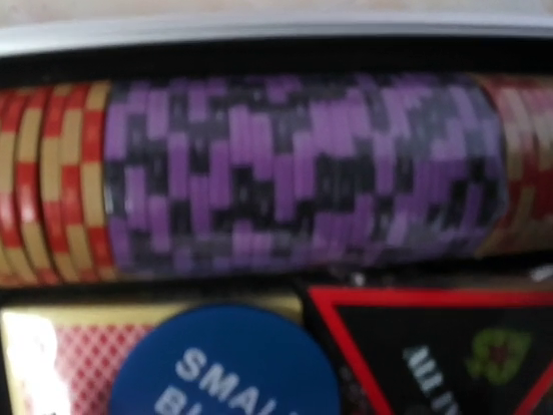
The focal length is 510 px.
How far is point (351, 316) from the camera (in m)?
0.096
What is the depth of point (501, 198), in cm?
8.7
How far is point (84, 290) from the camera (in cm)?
10.3
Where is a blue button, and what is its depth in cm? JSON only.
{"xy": [219, 359], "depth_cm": 9.9}
